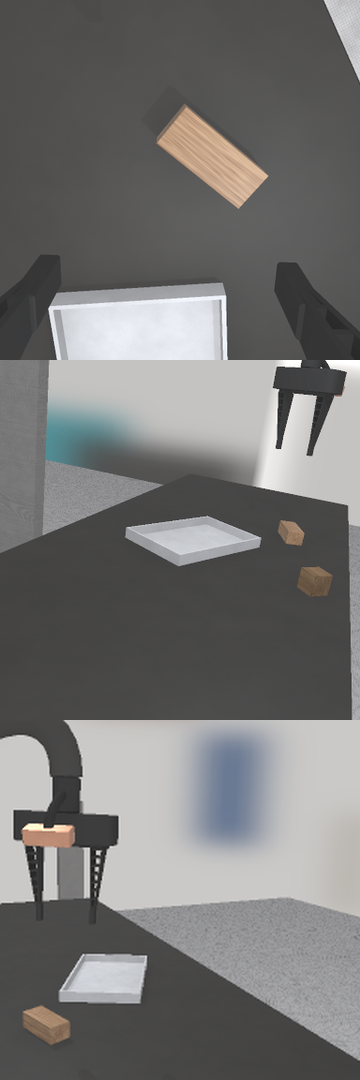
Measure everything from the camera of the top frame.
Q: Depth reading at the block at 211,156 in inches?
A: 12
Q: For this image, determine the depth of the spot at 151,284. (Unit: inches)
A: 14
Q: Based on this photo, what's the distance between the spot at 39,48 and the block at 211,156 in inches?
A: 6
